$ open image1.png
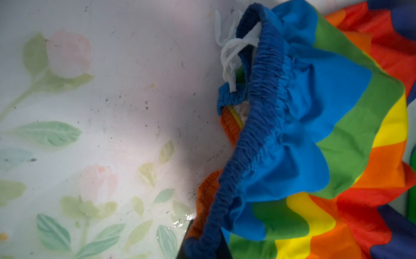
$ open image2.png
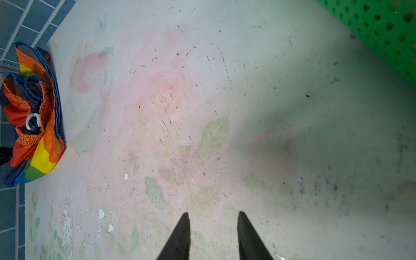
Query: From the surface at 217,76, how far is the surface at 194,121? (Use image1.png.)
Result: 6.6 cm.
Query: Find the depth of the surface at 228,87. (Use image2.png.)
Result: 16.0 cm.
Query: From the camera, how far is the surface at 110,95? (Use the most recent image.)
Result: 27.1 cm.
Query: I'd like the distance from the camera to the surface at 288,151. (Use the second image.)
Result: 13.0 cm.
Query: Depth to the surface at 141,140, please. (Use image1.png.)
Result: 17.7 cm.
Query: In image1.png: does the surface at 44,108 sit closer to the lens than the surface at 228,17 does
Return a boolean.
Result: True
